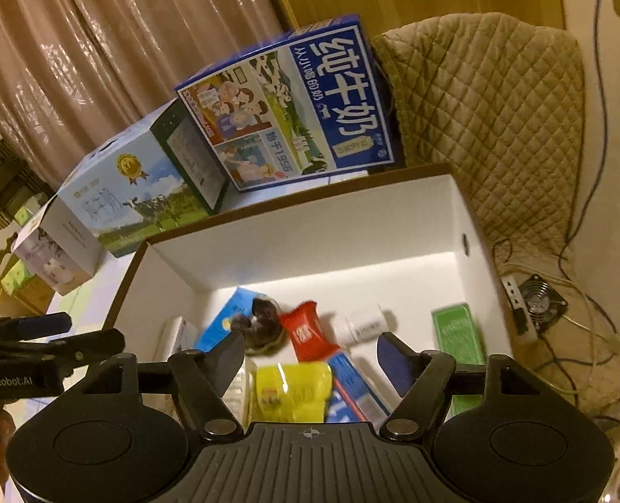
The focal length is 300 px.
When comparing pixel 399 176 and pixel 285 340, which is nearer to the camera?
pixel 399 176

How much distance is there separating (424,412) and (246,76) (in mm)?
426

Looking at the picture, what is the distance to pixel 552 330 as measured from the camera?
472 mm

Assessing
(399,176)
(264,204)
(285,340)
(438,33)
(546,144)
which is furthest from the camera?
(546,144)

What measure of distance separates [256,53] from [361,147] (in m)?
0.200

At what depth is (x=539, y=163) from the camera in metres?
0.456

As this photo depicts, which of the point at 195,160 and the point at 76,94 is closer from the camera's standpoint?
the point at 195,160

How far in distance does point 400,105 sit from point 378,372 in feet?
1.198

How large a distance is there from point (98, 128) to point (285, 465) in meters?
1.749

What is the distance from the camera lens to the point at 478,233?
19.2 cm

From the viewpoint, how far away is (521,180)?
0.489 metres

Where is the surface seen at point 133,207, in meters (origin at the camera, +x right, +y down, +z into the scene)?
(-0.307, -0.080, 0.474)

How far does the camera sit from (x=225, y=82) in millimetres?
375

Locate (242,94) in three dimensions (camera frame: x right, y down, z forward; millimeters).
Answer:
(-93, -221, 387)

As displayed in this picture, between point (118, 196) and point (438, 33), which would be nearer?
point (438, 33)

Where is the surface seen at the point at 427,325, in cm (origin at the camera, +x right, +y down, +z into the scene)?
(11.1, 6.9, 27.3)

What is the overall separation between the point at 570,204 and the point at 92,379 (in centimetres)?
78.0

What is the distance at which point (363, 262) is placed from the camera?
0.337m

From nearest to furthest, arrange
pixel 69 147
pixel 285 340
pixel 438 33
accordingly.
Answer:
pixel 285 340, pixel 438 33, pixel 69 147

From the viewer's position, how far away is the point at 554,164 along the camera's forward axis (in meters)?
0.447

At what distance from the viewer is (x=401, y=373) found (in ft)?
0.326

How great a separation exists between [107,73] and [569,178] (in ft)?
5.504

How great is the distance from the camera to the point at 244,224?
30.3cm
